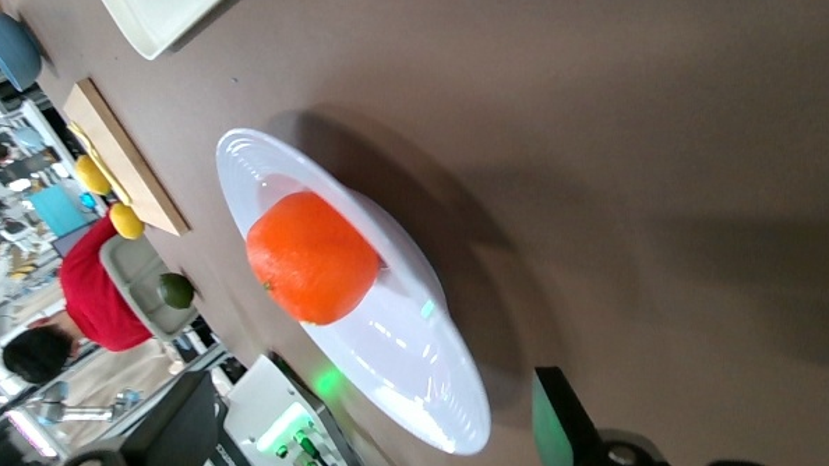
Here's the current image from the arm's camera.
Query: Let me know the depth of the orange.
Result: That's 26.4 cm.
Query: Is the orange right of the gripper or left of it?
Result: Should be left.
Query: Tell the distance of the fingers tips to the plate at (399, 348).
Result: 19.0 cm away.
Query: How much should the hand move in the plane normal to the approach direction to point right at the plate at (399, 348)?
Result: Shift 0.5 cm to the right and 7.0 cm down.
